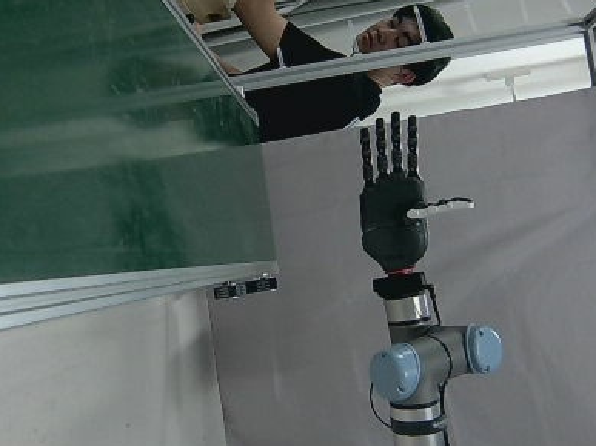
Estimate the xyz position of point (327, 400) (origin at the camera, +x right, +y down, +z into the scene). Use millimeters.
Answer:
(62, 378, 1535)

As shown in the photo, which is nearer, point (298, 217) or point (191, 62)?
point (191, 62)

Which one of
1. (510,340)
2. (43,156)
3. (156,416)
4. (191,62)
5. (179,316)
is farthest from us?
(510,340)

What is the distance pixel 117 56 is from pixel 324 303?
1116mm

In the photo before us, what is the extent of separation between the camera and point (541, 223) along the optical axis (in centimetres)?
151.8

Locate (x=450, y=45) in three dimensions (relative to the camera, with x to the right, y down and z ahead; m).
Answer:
(0.331, -0.387, 1.546)

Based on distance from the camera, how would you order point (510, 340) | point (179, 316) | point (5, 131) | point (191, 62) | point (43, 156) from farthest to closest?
point (510, 340) → point (179, 316) → point (191, 62) → point (43, 156) → point (5, 131)

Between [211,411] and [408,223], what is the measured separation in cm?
59.6

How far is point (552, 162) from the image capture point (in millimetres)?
1521

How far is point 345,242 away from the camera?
1.547m

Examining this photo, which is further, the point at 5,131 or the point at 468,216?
the point at 468,216

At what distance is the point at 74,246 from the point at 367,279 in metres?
1.214

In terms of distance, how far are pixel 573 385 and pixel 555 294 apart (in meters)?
0.187

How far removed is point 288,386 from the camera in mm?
1544

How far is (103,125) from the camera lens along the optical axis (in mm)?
431

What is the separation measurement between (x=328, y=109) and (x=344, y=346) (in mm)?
592

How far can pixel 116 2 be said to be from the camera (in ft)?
1.616

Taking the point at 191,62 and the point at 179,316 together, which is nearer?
the point at 191,62

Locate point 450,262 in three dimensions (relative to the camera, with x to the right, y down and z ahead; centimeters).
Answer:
(32.5, 8.3, 153.6)

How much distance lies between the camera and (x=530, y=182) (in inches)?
60.01

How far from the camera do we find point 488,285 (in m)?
1.523

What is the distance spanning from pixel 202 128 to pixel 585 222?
1.031 m

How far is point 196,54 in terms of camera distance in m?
0.785
